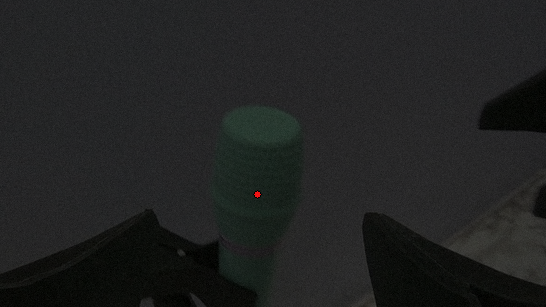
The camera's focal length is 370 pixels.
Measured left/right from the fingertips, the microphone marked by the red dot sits 0.1 inches to the left.
